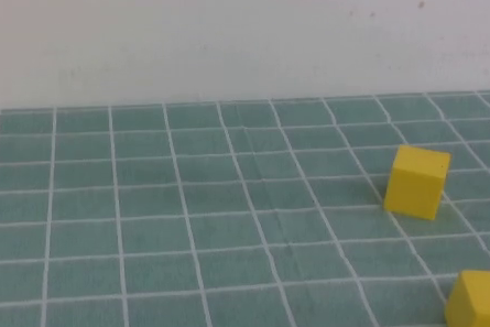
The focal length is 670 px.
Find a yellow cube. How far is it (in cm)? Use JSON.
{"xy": [418, 172], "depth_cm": 47.5}
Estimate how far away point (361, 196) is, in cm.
51.9
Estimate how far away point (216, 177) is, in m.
0.539
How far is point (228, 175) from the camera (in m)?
0.540
